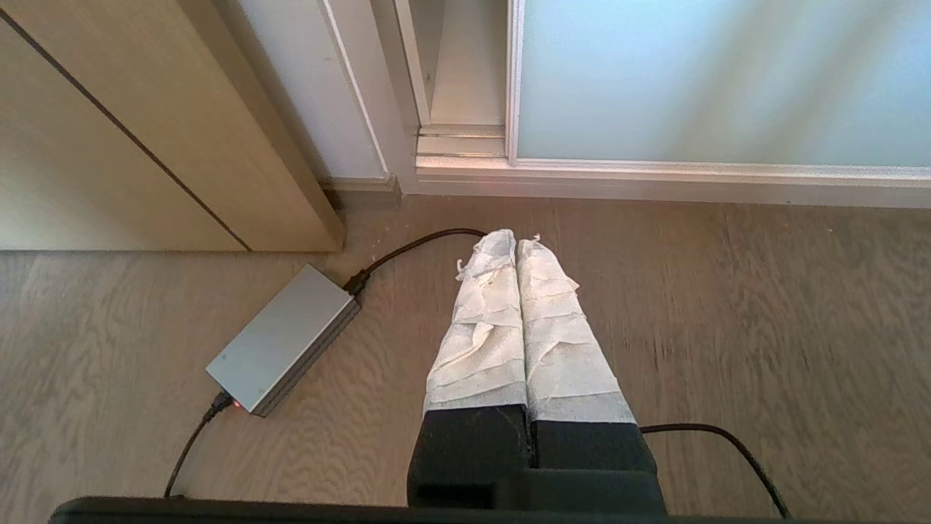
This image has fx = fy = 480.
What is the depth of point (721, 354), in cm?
71.1
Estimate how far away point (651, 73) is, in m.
0.602
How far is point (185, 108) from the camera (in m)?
0.478
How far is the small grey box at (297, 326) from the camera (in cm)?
65.8
